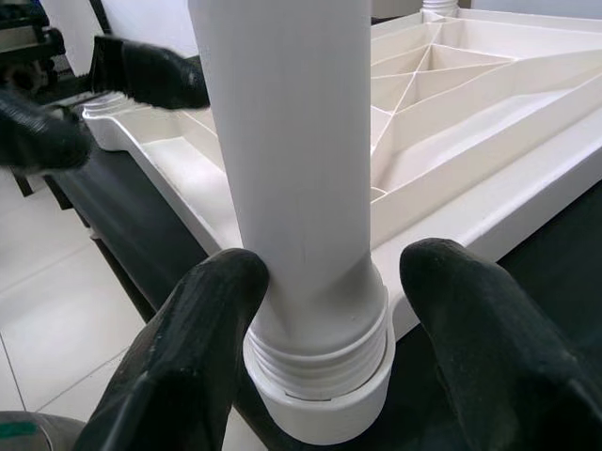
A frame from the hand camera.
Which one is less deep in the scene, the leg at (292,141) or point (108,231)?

the leg at (292,141)

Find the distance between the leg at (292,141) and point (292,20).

about 0.022 m

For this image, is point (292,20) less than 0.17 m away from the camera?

yep

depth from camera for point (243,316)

about 0.079 m

